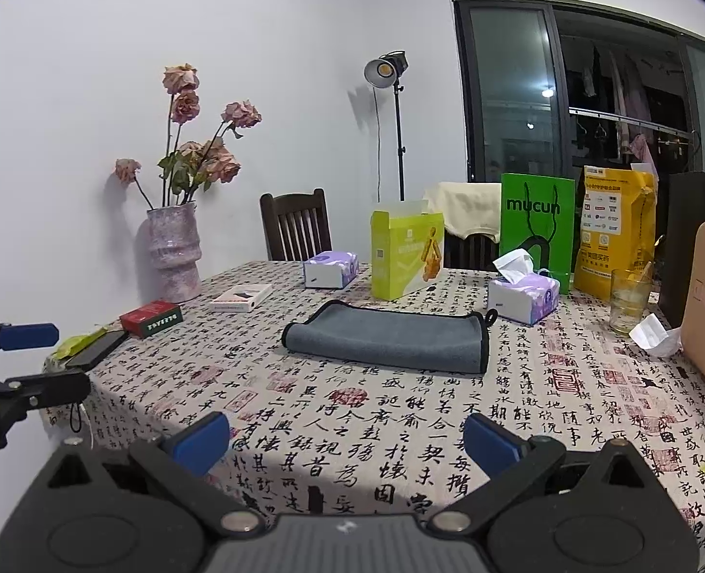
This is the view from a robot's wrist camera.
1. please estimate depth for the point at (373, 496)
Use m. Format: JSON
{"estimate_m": 0.268}
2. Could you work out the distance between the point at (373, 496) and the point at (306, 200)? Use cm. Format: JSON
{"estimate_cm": 137.0}
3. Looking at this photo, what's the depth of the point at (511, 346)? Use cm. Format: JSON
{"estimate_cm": 50.6}
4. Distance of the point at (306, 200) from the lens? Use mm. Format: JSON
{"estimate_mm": 1507}
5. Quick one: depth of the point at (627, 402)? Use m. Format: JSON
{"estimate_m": 0.332}
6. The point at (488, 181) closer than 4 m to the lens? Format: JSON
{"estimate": true}
